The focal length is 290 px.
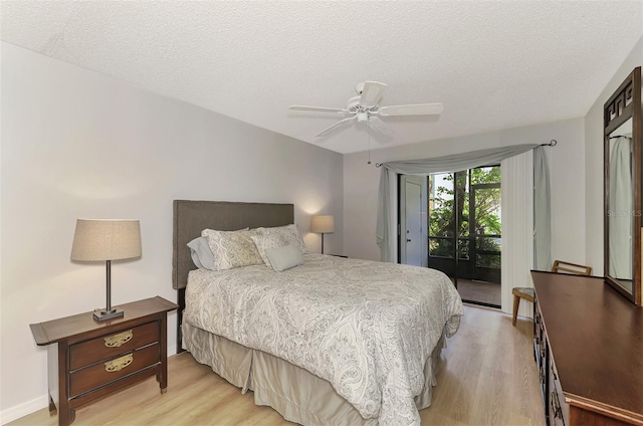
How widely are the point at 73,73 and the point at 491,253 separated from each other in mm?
5104

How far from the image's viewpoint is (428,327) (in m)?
1.97

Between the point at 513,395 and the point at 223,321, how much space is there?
2220mm

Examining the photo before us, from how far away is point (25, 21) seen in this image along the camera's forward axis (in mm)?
1730

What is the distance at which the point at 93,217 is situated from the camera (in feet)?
7.55

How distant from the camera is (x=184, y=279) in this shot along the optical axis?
2.86 metres

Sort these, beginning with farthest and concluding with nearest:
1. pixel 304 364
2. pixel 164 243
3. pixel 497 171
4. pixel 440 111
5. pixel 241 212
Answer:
1. pixel 497 171
2. pixel 241 212
3. pixel 164 243
4. pixel 440 111
5. pixel 304 364

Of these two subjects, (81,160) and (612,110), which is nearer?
(612,110)

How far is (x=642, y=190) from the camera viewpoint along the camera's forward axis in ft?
5.08

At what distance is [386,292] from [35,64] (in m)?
2.91

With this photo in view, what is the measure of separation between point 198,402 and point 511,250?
3.85 metres

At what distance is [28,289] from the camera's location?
2.01 metres

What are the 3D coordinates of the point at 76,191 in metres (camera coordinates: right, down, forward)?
(-1.86, -0.16, 2.22)

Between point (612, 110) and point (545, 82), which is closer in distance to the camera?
point (612, 110)

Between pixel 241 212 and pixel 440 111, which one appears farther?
pixel 241 212

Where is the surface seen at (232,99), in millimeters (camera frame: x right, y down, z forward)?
(-866, -1100, 2844)

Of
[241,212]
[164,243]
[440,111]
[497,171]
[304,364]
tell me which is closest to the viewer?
[304,364]

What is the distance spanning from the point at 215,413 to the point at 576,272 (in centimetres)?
367

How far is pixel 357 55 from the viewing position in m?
2.02

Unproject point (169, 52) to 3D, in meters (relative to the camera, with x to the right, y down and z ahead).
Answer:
(-1.05, -1.11, 2.02)

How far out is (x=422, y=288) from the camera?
215 cm

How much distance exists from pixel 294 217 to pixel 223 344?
2.17 metres

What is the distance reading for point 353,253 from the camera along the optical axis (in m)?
5.22
